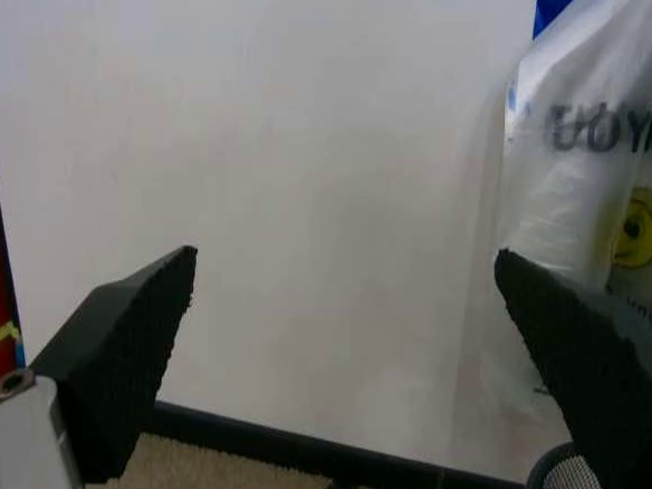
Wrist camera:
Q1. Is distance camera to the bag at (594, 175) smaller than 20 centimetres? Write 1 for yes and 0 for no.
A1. 0

